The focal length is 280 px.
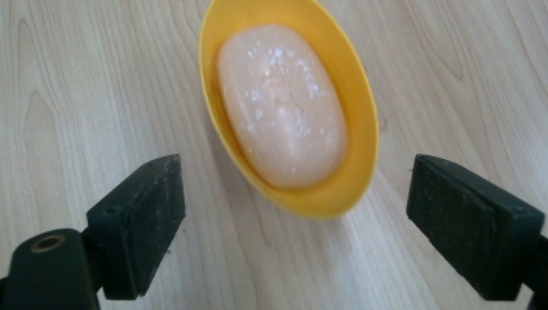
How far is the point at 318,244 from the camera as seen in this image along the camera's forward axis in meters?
0.173

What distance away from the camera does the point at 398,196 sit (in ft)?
0.580

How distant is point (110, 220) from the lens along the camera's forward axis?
0.204ft

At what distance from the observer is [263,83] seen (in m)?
0.138

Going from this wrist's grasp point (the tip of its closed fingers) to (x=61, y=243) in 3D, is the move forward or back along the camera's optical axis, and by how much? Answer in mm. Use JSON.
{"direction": "back", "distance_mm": 53}

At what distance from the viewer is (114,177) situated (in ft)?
0.605

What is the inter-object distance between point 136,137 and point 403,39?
0.646 feet

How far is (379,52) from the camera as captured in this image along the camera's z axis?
7.69 inches

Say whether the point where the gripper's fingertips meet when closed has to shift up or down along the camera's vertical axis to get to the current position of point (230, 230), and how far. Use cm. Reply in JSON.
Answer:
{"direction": "down", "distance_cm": 4.1}

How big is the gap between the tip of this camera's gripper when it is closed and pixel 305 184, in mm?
28

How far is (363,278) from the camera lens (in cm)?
16.9

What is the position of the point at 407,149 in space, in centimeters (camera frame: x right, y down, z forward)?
(8.7, -0.4, 18.2)

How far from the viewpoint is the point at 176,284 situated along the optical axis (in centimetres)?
17.1

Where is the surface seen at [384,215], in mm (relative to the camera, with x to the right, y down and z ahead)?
(69, 38, 175)

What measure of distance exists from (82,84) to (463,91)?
264 millimetres

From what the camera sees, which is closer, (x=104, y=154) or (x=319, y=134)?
(x=319, y=134)

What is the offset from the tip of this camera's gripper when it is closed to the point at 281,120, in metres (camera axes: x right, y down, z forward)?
(-0.005, -0.023, 0.022)

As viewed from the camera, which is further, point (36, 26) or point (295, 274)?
point (36, 26)

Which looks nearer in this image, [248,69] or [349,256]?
[248,69]

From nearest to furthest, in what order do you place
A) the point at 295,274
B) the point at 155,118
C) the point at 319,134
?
the point at 319,134
the point at 295,274
the point at 155,118

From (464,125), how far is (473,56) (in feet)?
0.169

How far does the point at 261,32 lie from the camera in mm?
147

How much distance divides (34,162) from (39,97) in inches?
1.82

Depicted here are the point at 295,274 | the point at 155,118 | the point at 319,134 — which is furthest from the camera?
the point at 155,118

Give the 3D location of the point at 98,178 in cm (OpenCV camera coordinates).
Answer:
(-11.5, 1.6, 18.5)

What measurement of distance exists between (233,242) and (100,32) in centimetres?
17.9

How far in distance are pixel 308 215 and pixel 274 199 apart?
0.017 metres
